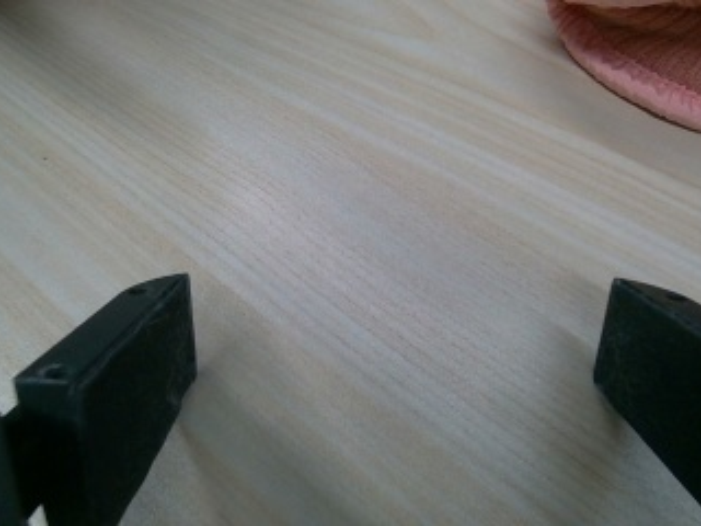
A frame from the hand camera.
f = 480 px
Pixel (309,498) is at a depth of 90 millimetres.
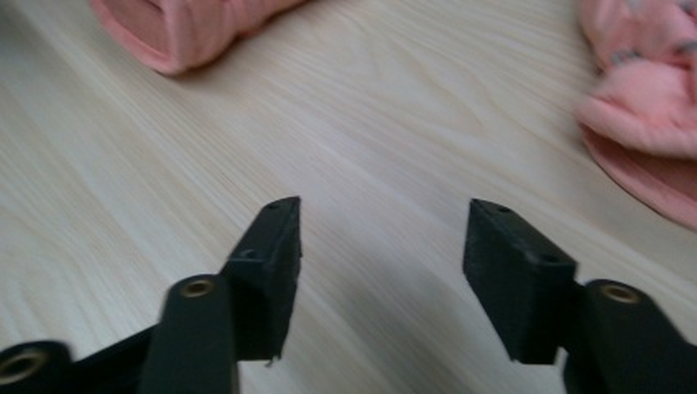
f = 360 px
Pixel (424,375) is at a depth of 114 millimetres.
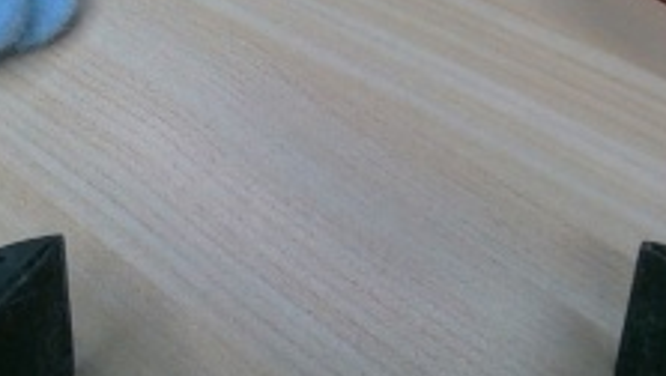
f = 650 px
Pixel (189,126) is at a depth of 123 millimetres.
